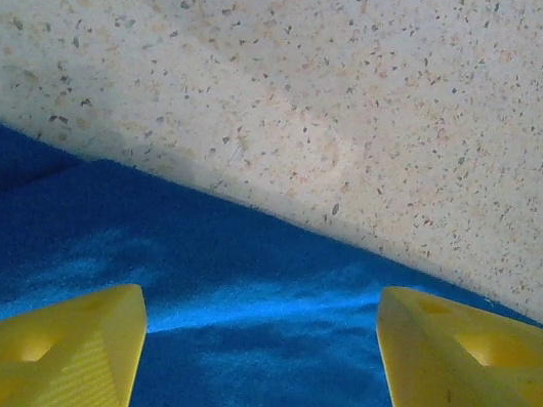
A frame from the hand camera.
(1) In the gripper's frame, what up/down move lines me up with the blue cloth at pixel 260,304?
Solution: Down: 5.5 cm.
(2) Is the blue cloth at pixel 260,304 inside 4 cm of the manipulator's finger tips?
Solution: No.
